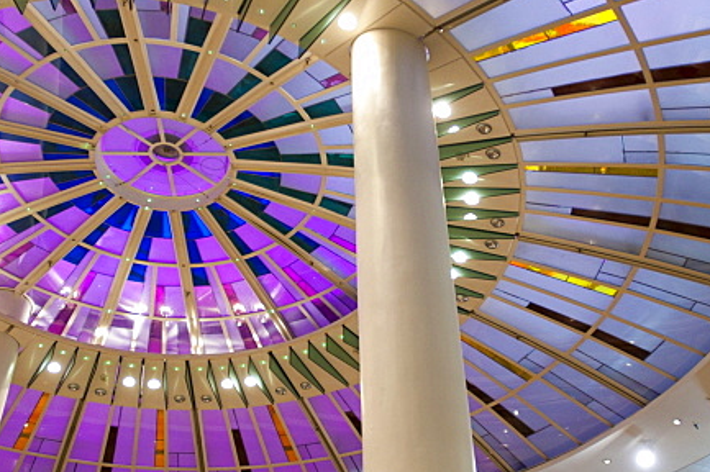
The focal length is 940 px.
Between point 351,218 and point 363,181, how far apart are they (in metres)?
5.89

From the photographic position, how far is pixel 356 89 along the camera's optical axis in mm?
10572

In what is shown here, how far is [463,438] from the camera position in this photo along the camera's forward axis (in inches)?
313

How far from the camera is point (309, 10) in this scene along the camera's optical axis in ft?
37.5

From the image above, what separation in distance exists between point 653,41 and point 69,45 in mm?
7604

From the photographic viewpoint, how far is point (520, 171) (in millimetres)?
13659

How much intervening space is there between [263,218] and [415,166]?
22.7 feet

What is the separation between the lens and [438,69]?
11.9 meters

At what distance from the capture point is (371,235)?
9080 millimetres

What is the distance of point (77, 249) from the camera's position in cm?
1670

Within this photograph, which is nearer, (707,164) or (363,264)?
(363,264)

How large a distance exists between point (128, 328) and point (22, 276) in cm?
231

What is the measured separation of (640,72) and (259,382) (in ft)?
35.1

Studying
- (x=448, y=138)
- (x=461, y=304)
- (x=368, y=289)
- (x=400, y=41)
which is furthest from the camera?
(x=461, y=304)

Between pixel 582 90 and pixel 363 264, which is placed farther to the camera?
pixel 582 90

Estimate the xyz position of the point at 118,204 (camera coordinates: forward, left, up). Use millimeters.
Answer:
(15653, 3914, 540)

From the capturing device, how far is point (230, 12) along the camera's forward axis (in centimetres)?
1175

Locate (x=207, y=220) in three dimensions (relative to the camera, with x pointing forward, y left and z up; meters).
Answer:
(15.96, 2.50, 0.27)

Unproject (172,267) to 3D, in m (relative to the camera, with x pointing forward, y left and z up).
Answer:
(17.28, 3.33, -0.58)

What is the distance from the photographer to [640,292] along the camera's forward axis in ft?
50.5

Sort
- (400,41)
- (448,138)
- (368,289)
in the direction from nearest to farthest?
(368,289) < (400,41) < (448,138)

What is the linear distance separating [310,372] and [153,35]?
846 cm

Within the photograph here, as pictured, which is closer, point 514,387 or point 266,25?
point 266,25
